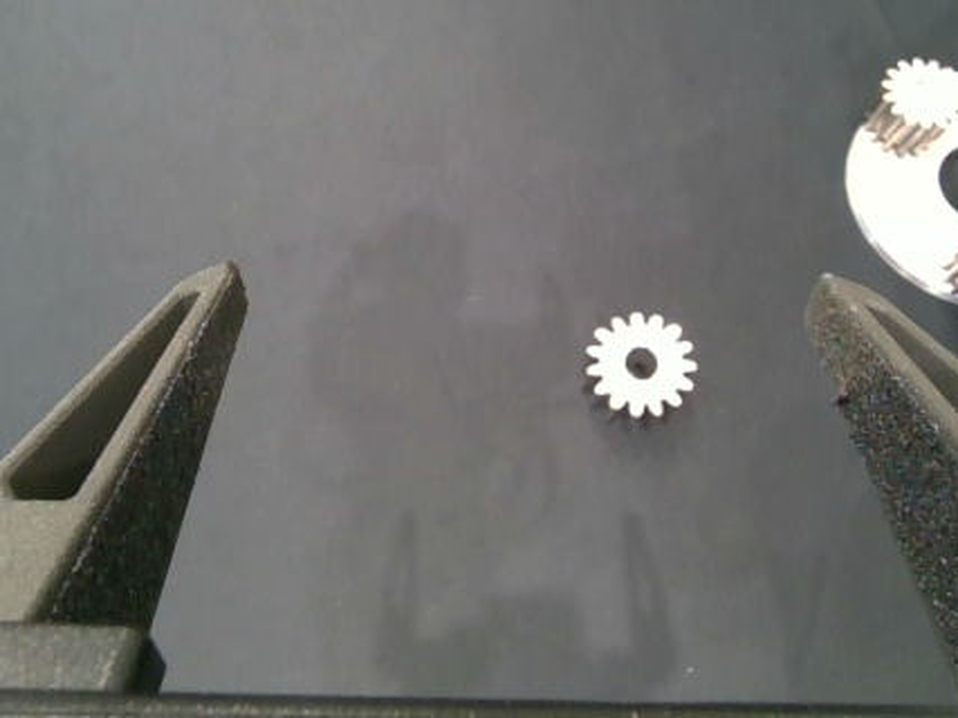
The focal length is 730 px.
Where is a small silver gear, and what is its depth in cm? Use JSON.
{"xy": [912, 115], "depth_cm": 38.8}
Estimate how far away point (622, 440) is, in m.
0.362
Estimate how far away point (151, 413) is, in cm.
8.8
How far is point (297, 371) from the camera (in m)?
0.383
